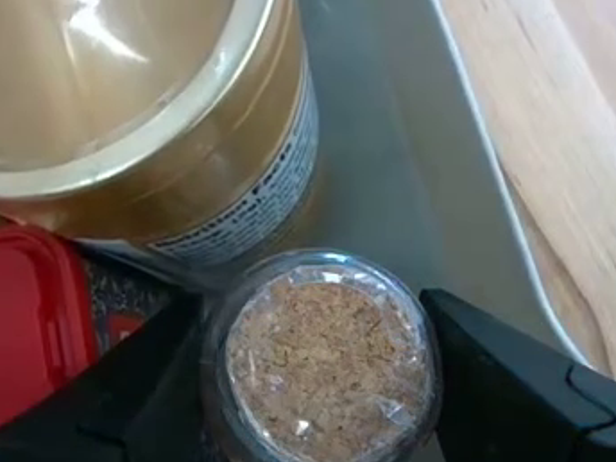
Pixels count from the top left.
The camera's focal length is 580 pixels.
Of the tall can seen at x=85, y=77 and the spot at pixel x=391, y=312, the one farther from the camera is the spot at pixel x=391, y=312.
